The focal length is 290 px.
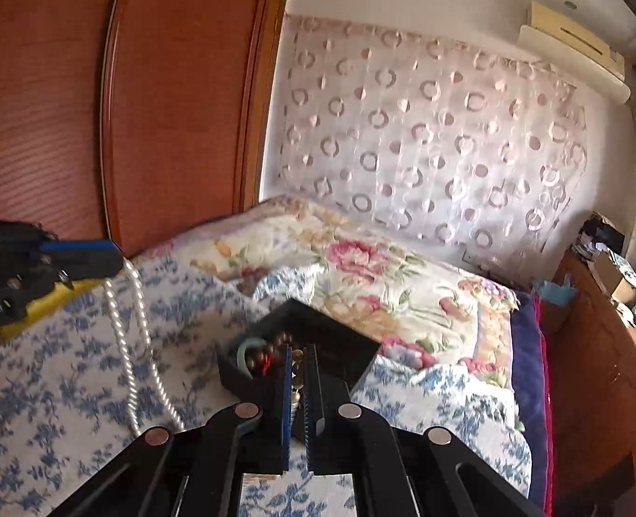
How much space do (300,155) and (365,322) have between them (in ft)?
5.685

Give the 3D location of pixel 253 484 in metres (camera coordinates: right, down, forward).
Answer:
(-0.054, 0.201, 0.194)

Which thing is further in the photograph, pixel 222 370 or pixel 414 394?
pixel 414 394

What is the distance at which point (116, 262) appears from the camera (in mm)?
135

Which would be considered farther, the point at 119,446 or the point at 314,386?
the point at 119,446

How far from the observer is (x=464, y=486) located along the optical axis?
0.046 m

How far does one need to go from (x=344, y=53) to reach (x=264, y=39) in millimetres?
902

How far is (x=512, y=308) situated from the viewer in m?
1.067

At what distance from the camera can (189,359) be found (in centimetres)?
30.7

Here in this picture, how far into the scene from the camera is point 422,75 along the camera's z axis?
5.200 feet

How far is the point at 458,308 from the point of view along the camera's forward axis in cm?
101.4

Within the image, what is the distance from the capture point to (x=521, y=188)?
1.554 metres

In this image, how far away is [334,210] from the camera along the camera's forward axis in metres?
2.266

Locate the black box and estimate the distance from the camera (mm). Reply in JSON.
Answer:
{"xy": [346, 342], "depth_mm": 326}

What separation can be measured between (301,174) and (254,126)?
0.967 m

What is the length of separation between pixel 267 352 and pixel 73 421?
24.6 centimetres

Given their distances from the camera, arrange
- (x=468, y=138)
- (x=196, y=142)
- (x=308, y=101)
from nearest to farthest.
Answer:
(x=196, y=142)
(x=468, y=138)
(x=308, y=101)

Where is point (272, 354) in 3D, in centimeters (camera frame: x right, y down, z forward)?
(-4.9, 10.5, 30.3)
